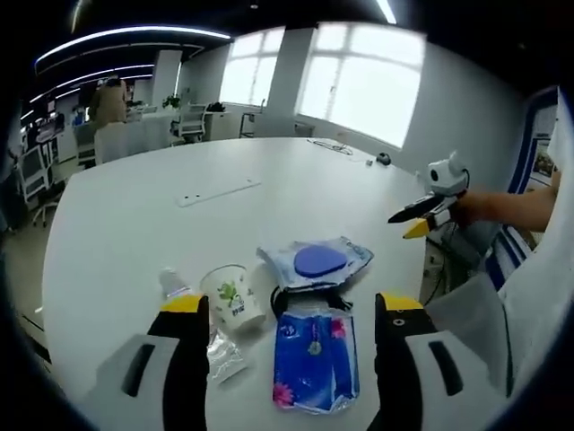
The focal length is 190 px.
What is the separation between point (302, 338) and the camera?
0.652 ft

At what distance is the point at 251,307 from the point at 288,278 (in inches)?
3.24

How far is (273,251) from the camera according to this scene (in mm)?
344

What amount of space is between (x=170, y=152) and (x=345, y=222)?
0.855m

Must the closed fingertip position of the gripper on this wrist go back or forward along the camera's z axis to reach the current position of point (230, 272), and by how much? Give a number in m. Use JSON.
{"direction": "forward", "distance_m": 0.109}

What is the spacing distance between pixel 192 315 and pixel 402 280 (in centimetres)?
43.1

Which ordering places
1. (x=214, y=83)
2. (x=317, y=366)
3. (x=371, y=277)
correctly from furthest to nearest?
(x=214, y=83)
(x=371, y=277)
(x=317, y=366)

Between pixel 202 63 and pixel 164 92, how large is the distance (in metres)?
1.403

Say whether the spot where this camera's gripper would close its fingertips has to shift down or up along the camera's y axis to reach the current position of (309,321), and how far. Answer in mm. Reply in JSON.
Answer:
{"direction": "down", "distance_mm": 87}

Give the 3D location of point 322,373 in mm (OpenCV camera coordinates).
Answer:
(36, 188, 163)

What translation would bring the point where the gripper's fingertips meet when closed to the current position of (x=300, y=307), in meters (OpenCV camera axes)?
(0.015, 0.098, 0.150)

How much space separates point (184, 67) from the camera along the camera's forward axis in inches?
157.27

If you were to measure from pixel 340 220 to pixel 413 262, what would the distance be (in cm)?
24.8

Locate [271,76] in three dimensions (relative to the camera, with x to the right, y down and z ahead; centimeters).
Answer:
(-38.8, -252.9, 281.1)

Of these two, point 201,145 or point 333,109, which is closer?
point 201,145

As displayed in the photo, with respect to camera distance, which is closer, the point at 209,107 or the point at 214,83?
the point at 209,107

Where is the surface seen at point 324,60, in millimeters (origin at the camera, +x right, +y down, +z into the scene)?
(485, -2326, 2146)

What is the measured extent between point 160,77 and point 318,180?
233.63 inches

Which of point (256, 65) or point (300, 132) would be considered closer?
point (300, 132)

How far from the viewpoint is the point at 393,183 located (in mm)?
1065

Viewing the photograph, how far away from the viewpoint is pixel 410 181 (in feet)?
4.195

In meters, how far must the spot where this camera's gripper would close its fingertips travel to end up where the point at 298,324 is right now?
0.127

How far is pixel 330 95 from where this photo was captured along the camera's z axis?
91.70 inches

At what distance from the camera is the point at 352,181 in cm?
86.3

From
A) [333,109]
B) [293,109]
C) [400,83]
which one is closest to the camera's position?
[400,83]

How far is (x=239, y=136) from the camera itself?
10.443 ft

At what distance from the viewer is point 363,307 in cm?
29.2
